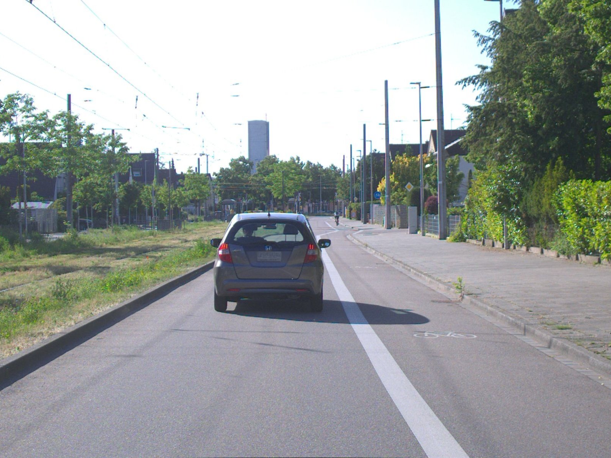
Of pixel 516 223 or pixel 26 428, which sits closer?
pixel 26 428

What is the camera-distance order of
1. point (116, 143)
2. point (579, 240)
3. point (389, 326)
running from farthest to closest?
point (116, 143), point (579, 240), point (389, 326)

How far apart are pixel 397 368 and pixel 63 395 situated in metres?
3.50

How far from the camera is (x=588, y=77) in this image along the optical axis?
3841 centimetres

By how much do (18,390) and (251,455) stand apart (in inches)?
133

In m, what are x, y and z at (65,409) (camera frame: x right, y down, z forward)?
(-1.80, 1.34, 9.77)

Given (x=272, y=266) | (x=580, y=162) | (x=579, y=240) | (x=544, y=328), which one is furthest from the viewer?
(x=580, y=162)

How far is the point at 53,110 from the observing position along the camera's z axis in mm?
51895

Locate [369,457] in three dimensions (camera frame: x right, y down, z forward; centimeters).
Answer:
(40, 140, 805)

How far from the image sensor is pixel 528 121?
1527 inches

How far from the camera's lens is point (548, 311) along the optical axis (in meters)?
17.8

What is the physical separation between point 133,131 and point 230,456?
6819 centimetres

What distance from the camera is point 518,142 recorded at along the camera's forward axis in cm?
3858

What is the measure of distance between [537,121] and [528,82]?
4.67 ft

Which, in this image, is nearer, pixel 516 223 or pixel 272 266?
pixel 272 266

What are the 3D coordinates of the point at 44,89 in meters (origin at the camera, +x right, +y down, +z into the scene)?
(-10.27, -5.46, 51.30)

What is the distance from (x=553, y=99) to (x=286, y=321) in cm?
2182

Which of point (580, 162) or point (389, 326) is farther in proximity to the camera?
point (580, 162)

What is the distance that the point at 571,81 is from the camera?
38.2 meters

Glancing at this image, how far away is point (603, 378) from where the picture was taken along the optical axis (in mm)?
11854

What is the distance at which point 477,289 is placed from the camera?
22.8m

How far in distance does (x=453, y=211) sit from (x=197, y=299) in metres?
43.6

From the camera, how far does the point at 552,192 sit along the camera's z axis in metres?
37.3
